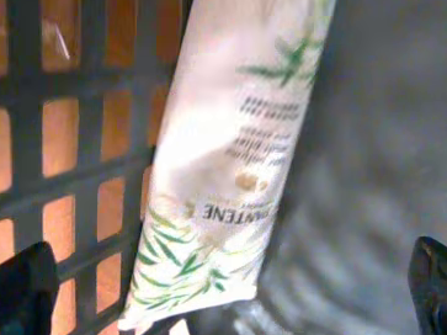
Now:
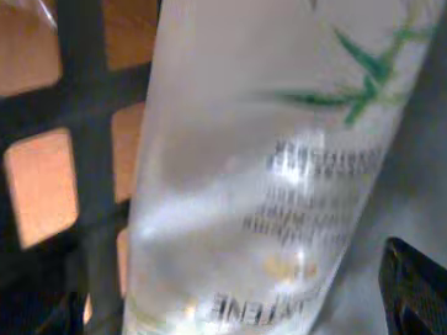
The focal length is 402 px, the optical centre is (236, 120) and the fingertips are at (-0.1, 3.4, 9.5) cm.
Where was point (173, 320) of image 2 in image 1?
[179, 221]
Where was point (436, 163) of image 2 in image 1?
[332, 128]
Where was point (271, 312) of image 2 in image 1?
[240, 213]
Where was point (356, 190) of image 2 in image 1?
[288, 128]
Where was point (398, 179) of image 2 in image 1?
[311, 142]
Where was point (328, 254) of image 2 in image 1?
[273, 174]
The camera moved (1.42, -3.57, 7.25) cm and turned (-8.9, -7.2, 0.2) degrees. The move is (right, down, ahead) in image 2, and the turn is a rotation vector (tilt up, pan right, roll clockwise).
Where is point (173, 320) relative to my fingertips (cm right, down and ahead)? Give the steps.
Same point in image 1: (179, 221)
Lens distortion: small
Without the rotation = (179, 221) rotated by (8.9, 7.2, -0.2) degrees = (231, 156)
Shift in y = 156 − 320 = -164 px
Pixels from centre = 156 − 120 = 36 px
Depth = (focal length × move down − pixels from centre × move ahead) ÷ shift = (402 × (-3.57) − 36 × 7.25) ÷ (-164) = (-1435.14 − 261) ÷ (-164) = -1696.14 ÷ (-164) = 10.3 cm
Right of the camera = (x − centre x) × depth ÷ focal length = (173 − 236) × 10.3 ÷ 402 = -1.6 cm
Down from the camera = (y − centre y) × depth ÷ focal length = (320 − 120) × 10.3 ÷ 402 = 5.1 cm
From the fingertips = (right, down, depth) − fingertips = (-1.6, 5.1, 10.3) − (-0.1, 3.4, 9.5) = (-1.5, 1.7, 0.8) cm
Between the fingers? no
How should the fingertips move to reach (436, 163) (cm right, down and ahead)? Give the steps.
Same point in image 1: (332, 128)
Lens distortion: small
Without the rotation = (332, 128) rotated by (8.9, 7.2, -0.2) degrees = (389, 64)
Shift in y = 64 − 163 = -99 px
Pixels from centre = 64 − 120 = -56 px
Depth = (focal length × move down − pixels from centre × move ahead) ÷ shift = (402 × (-3.57) − (-56) × 7.25) ÷ (-99) = (-1435.14 − (-406)) ÷ (-99) = -1029.14 ÷ (-99) = 10.4 cm
Right of the camera = (x − centre x) × depth ÷ focal length = (436 − 236) × 10.4 ÷ 402 = 5.2 cm
Down from the camera = (y − centre y) × depth ÷ focal length = (163 − 120) × 10.4 ÷ 402 = 1.1 cm
From the fingertips = (right, down, depth) − fingertips = (5.2, 1.1, 10.4) − (-0.1, 3.4, 9.5) = (5.3, -2.3, 0.9) cm
Between the fingers? no
